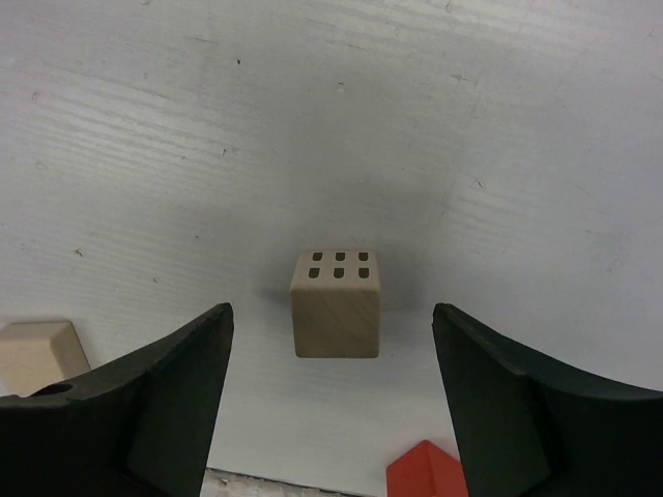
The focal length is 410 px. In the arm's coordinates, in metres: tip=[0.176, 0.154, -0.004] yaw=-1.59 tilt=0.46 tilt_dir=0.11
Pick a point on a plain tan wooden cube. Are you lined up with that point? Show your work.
Plain tan wooden cube: pixel (335, 303)
Spot straight below the gripper: (336, 303)
Offset right in the image ≈ 0.001 m
Offset up in the image ≈ 0.011 m
Image right, in the arm's axes = (cos(yaw), sin(yaw)) = (cos(-1.59), sin(-1.59)) = (-0.019, -1.000)
Image up, in the arm's axes = (-sin(yaw), cos(yaw)) = (1.000, -0.019)
Move = offset right · image right + offset up · image up = 0.001 · (-0.019, -1.000) + 0.011 · (1.000, -0.019) = (0.011, -0.001) m
New position = tip + move = (0.176, 0.154) + (0.011, -0.001) = (0.187, 0.153) m
Length of the move = √(0.011² + (-0.001)²) = 0.011 m
Lined up (within 0.02 m)? 0.011 < 0.02, so yes
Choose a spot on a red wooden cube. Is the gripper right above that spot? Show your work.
Red wooden cube: pixel (425, 474)
Spot straight below the gripper: (336, 303)
Offset right in the image ≈ 0.040 m
Offset up in the image ≈ -0.084 m
Image right, in the arm's axes = (cos(yaw), sin(yaw)) = (cos(-1.59), sin(-1.59)) = (-0.019, -1.000)
Image up, in the arm's axes = (-sin(yaw), cos(yaw)) = (1.000, -0.019)
Move = offset right · image right + offset up · image up = 0.040 · (-0.019, -1.000) + (-0.084) · (1.000, -0.019) = (-0.085, -0.038) m
New position = tip + move = (0.176, 0.154) + (-0.085, -0.038) = (0.091, 0.116) m
Length of the move = √((-0.085)² + (-0.038)²) = 0.093 m
Lined up (within 0.02 m)? 0.093 ≥ 0.02, so no
